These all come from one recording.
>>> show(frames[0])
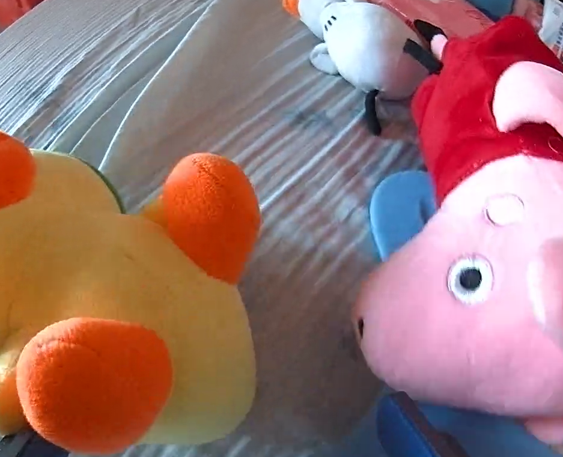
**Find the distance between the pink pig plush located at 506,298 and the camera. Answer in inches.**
3.9 inches, roughly.

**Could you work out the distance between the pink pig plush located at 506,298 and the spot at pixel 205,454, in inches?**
~5.3 inches

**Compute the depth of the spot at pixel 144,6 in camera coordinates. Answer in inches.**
Approximately 13.1 inches.

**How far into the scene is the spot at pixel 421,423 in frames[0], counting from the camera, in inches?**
3.4 inches or so.

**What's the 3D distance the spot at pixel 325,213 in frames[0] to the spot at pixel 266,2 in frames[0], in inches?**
About 10.1 inches.

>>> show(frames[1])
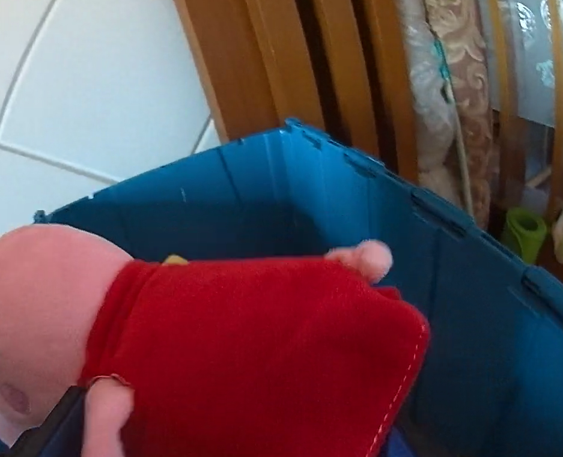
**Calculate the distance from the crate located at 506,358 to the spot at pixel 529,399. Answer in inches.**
roughly 1.4 inches

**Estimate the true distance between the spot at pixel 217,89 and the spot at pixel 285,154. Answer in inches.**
roughly 10.4 inches

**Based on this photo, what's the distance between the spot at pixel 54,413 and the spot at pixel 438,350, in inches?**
roughly 11.9 inches

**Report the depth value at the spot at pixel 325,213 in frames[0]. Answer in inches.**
That's 7.9 inches.

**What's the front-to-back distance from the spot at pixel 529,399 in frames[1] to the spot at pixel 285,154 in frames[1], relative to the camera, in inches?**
The spot at pixel 285,154 in frames[1] is farther by 15.4 inches.

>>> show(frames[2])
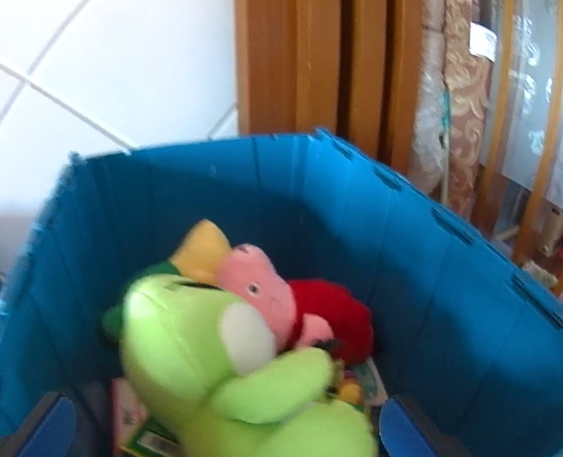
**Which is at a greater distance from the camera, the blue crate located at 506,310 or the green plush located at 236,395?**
It's the blue crate.

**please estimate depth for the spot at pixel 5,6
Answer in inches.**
It's 19.9 inches away.

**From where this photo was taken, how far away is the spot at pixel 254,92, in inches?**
Estimated at 31.5 inches.

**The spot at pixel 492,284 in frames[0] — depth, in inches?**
Close to 4.1 inches.

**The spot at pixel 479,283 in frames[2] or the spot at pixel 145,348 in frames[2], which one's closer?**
The spot at pixel 145,348 in frames[2] sits closer.

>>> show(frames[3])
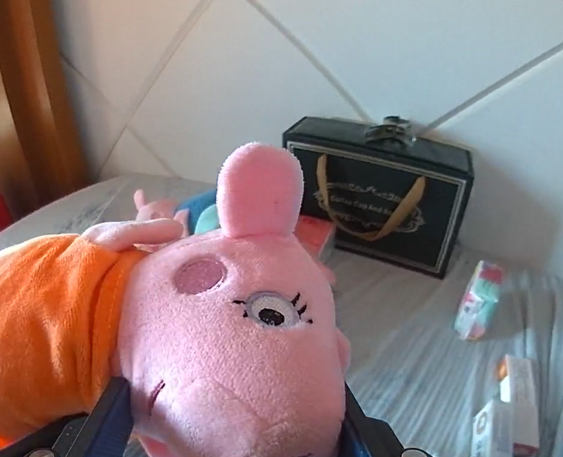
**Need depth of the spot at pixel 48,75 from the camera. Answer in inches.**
It's 29.6 inches away.

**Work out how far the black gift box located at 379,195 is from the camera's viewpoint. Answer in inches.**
21.7 inches, roughly.

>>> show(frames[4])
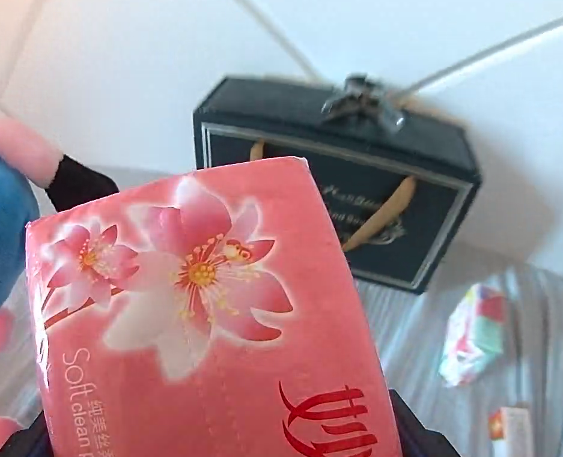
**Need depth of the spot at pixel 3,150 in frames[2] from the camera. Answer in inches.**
Somewhere near 25.0 inches.

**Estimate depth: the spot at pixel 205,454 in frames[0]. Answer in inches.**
5.4 inches from the camera.

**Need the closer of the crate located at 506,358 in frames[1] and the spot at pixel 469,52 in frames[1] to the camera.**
That's the crate located at 506,358 in frames[1].

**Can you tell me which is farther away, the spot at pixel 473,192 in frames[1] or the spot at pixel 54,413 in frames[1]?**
The spot at pixel 473,192 in frames[1] is more distant.

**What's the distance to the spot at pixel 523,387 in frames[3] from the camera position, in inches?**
I'd say 14.4 inches.

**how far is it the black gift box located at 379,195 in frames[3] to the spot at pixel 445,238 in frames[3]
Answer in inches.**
About 4.8 inches, straight-line.

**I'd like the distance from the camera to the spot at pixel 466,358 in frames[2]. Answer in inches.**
Approximately 12.9 inches.

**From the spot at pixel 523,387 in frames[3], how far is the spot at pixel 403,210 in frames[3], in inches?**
Looks like 12.0 inches.

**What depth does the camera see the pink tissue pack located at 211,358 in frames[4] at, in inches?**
Somewhere near 3.5 inches.

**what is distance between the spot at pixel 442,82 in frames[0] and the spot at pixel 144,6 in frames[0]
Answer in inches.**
roughly 12.7 inches

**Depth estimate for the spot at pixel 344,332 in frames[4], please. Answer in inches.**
Close to 3.7 inches.

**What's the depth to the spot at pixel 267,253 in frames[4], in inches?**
4.0 inches.

